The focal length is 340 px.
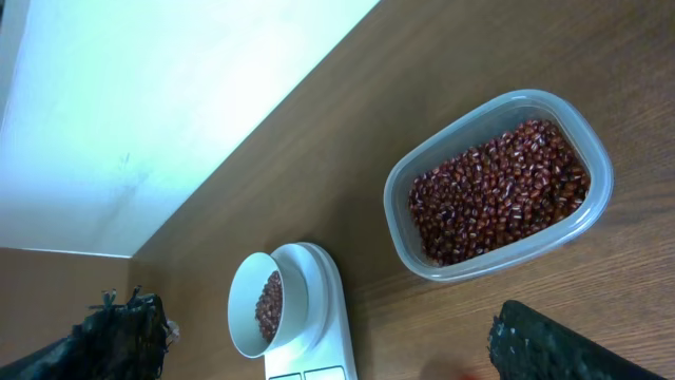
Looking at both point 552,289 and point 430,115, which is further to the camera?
point 430,115

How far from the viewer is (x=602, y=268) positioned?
252 millimetres

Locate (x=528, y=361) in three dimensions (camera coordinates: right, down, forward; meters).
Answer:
(0.046, 0.041, 0.080)

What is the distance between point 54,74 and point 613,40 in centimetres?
71.2

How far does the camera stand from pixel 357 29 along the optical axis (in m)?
0.541

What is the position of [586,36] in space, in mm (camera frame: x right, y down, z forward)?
(222, -135, 299)

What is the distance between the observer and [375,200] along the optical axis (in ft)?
1.400

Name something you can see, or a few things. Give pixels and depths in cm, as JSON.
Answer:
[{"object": "pale wall", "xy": [158, 95], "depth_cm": 59.2}]

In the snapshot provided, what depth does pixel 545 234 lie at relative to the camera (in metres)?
0.220

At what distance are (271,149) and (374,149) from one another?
25.4cm

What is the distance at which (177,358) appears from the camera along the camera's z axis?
70.3 centimetres

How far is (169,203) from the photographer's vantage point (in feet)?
2.901

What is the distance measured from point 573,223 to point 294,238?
0.379 metres

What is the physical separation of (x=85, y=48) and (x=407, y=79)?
0.468m

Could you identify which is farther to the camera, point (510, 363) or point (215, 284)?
point (215, 284)

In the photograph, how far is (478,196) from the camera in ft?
0.939

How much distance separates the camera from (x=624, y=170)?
25.7cm
